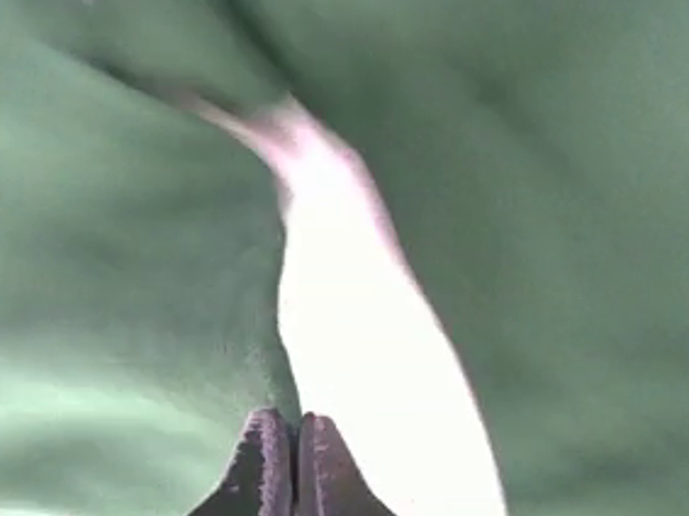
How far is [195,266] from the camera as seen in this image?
262mm

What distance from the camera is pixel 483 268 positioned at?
0.839ft

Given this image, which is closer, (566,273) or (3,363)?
(566,273)

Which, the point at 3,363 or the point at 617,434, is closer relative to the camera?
the point at 617,434

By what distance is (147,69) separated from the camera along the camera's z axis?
0.817 ft

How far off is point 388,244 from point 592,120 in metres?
0.062

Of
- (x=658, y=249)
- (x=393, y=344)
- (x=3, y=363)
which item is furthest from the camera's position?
(x=3, y=363)

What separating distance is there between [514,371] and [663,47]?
8.9 cm

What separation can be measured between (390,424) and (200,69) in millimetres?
108

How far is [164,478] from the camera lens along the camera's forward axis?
30.0 cm

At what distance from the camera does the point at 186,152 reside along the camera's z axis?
25.0 cm

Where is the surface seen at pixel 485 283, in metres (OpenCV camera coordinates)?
(0.037, 0.007, 0.256)

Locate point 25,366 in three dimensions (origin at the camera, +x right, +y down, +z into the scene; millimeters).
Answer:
(-103, 35, 302)

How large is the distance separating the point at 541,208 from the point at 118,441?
15.1 centimetres

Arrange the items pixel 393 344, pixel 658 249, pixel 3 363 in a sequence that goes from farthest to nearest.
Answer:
pixel 3 363 > pixel 393 344 > pixel 658 249

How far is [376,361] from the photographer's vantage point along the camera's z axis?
0.264 m

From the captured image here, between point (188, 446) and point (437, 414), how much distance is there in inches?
3.10

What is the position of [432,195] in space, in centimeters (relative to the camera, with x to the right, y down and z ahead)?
(2.3, -1.6, 25.7)

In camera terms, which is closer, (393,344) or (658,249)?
(658,249)

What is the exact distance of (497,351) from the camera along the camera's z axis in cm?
25.7

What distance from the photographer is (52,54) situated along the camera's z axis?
251mm

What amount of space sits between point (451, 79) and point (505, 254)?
48 mm

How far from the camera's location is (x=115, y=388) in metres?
0.289
